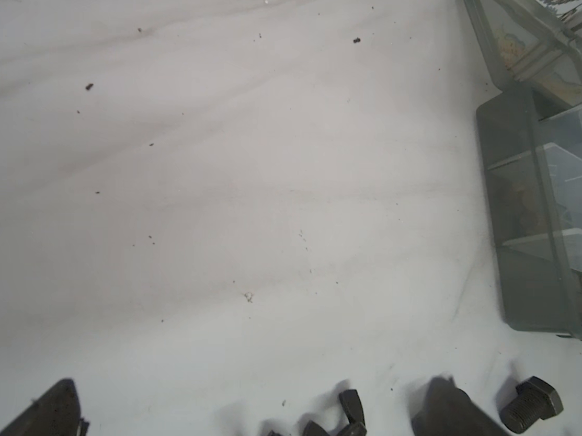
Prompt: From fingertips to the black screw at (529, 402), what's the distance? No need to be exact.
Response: About 25 cm

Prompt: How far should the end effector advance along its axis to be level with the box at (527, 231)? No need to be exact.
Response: About 17 cm

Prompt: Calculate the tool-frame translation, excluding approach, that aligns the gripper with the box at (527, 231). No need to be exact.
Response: Right by 21 cm; down by 5 cm

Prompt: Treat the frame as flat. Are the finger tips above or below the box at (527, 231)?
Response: Below

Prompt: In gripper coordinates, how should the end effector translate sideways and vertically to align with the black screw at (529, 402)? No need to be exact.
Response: Right by 19 cm; down by 14 cm

